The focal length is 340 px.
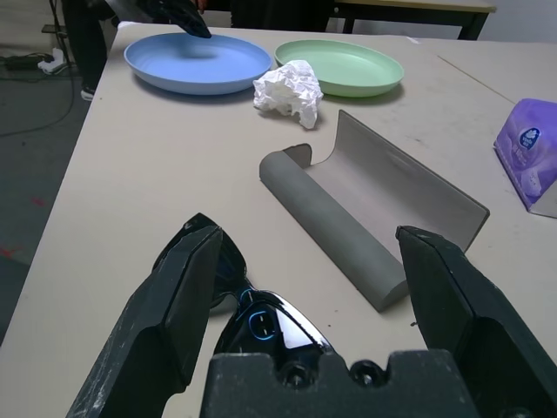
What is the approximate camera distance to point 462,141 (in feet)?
1.319

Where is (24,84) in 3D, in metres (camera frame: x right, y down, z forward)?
(-1.469, -0.728, 2.029)

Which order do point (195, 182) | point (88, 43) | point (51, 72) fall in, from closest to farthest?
1. point (195, 182)
2. point (88, 43)
3. point (51, 72)

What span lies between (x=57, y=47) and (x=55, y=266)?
2.585m

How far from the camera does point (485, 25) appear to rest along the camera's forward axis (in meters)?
1.589

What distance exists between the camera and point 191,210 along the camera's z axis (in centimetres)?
25.7

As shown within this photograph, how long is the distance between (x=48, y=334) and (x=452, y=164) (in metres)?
0.372

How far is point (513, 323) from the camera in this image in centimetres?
7.3

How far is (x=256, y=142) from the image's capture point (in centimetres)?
34.4

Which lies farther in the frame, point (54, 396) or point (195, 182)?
point (195, 182)

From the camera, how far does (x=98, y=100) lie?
367 mm

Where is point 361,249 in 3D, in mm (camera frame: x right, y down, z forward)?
(55, 26, 214)

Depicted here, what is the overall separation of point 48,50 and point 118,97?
2.355 metres

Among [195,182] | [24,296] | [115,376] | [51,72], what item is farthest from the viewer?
[51,72]

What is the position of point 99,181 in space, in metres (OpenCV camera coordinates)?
(-0.135, -0.020, 0.267)

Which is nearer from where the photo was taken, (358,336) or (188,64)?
(358,336)

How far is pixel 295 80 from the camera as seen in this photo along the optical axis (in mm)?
371

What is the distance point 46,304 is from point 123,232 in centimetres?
6.3

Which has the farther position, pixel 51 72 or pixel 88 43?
pixel 51 72

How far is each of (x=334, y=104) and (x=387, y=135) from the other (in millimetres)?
87

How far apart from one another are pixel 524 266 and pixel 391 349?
0.468 ft

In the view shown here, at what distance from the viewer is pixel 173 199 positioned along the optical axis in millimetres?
264

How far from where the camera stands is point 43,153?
1535mm
